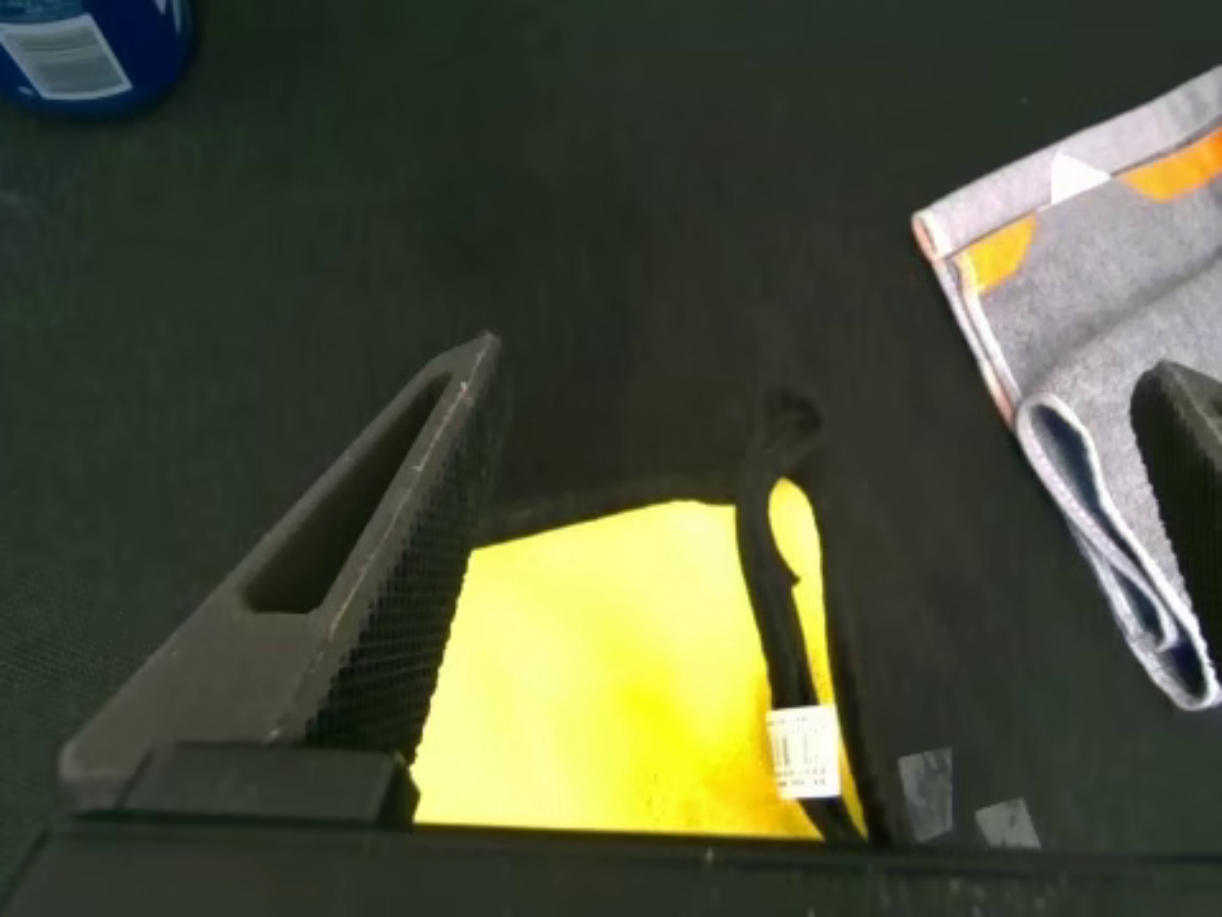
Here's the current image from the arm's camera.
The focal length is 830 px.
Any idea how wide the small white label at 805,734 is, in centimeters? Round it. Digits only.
2
